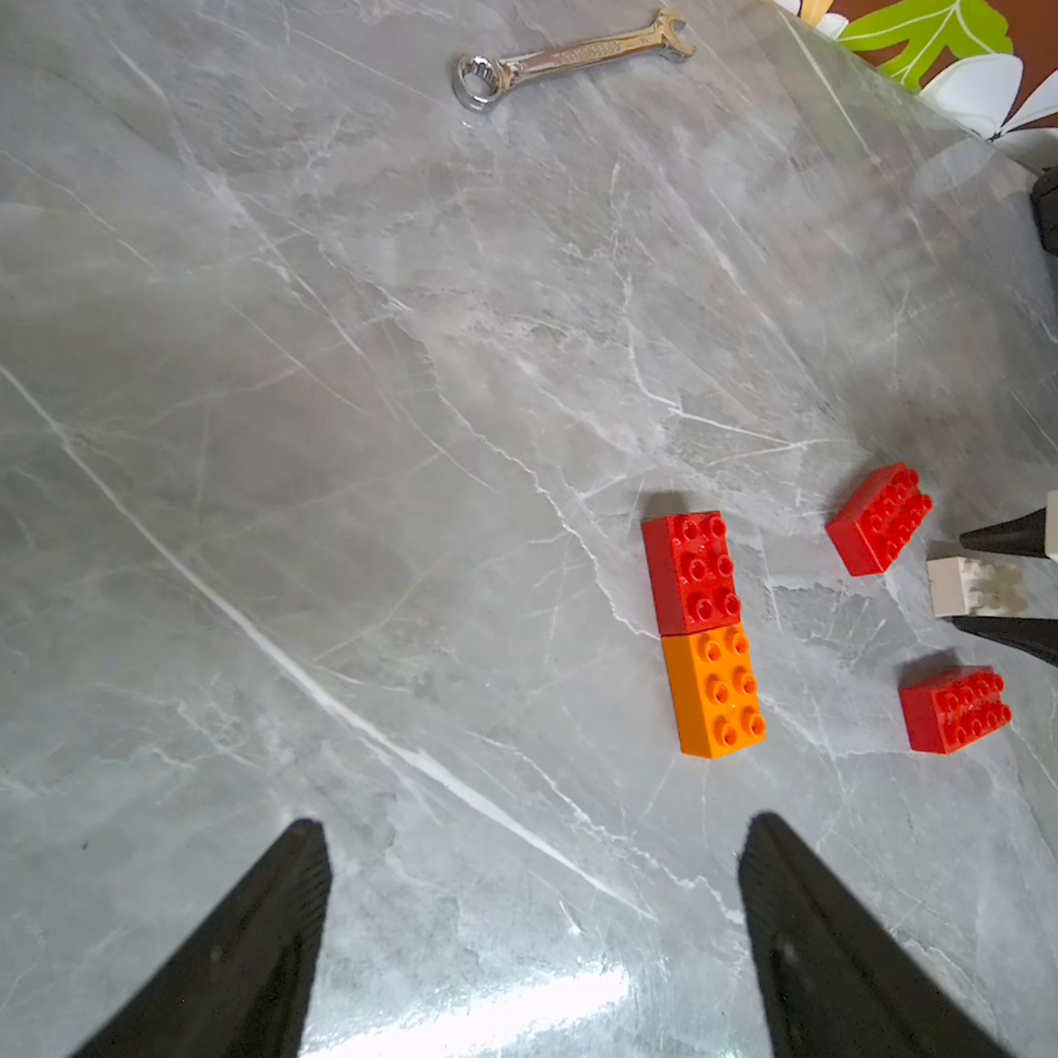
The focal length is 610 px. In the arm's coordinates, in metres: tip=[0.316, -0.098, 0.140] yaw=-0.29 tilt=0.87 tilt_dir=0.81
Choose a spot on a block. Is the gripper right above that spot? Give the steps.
Block: at (715, 694)
Where the gripper would land: (354, 771)
Offset right in the picture ≈ 0.142 m
Offset up in the picture ≈ 0.021 m
Picture right, in the arm's axes = (cos(yaw), sin(yaw)) = (cos(-0.29), sin(-0.29)) = (0.958, -0.286)
Picture up, in the arm's axes = (-sin(yaw), cos(yaw)) = (0.286, 0.958)
Move = offset right * picture right + offset up * picture up = 0.142 * (0.958, -0.286) + 0.021 * (0.286, 0.958) = (0.142, -0.020) m
Goal = tip + move = (0.316, -0.098) + (0.142, -0.020) = (0.458, -0.118) m
Distance to move = sqrt(0.142^2 + (-0.020)^2) = 0.143 m
Lined up (within 0.02 m)? 0.143 >= 0.02, so no
